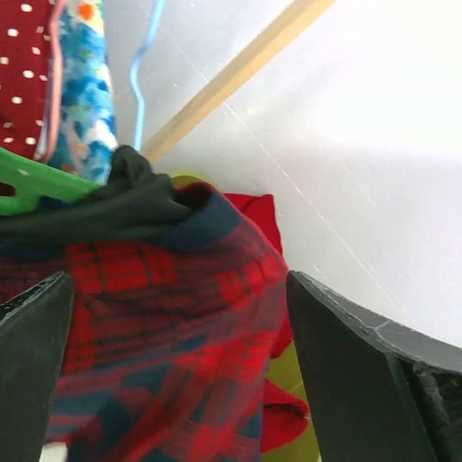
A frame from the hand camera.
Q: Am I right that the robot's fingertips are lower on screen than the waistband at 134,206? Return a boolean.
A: True.
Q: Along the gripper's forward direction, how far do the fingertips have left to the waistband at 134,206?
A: 1.7cm.
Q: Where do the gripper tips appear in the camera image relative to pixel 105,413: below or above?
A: Above.
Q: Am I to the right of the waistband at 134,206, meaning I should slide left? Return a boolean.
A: True
